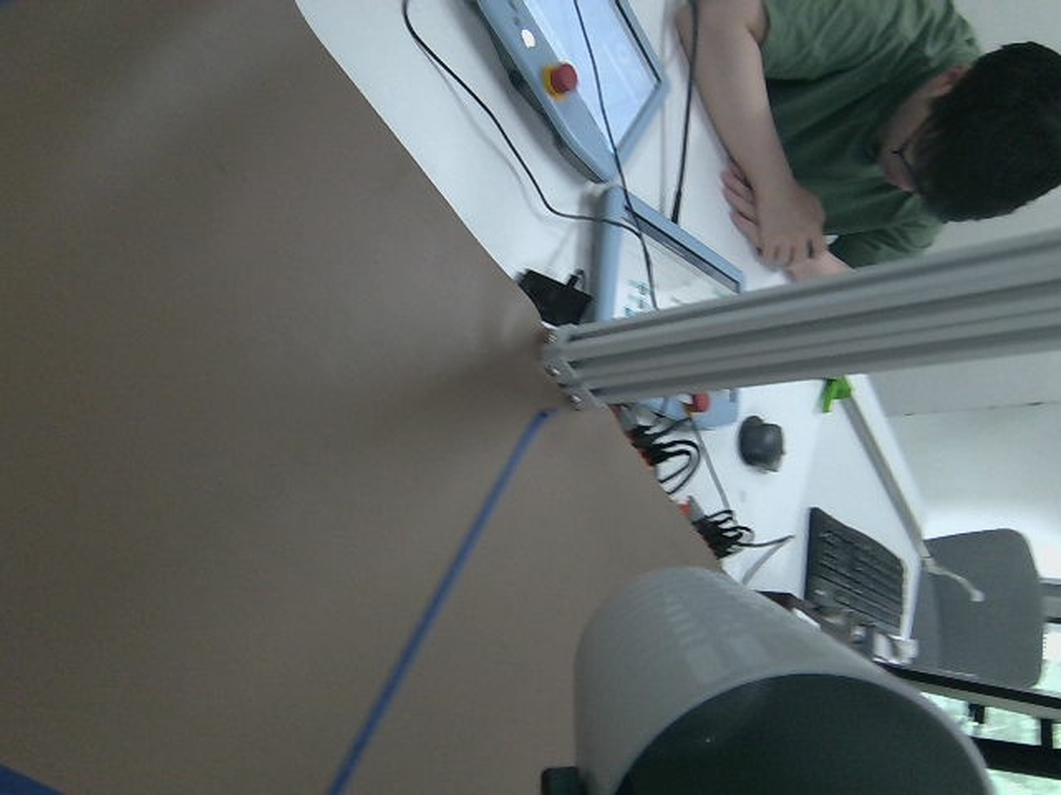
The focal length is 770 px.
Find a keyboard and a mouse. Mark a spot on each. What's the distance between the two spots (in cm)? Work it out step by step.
Keyboard: at (852, 572), depth ≈ 127.4 cm
Mouse: at (760, 439), depth ≈ 103.5 cm
Difference in the image plane ≈ 32.2 cm
Depth difference = 127.4 - 103.5 = 23.9 cm
Total distance = sqrt(difference in the image plane^2 + depth difference^2) = sqrt(32.2^2 + 23.9^2) = 40.1 cm
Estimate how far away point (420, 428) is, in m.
0.495
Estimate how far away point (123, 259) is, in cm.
36.9
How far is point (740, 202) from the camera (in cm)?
108.0
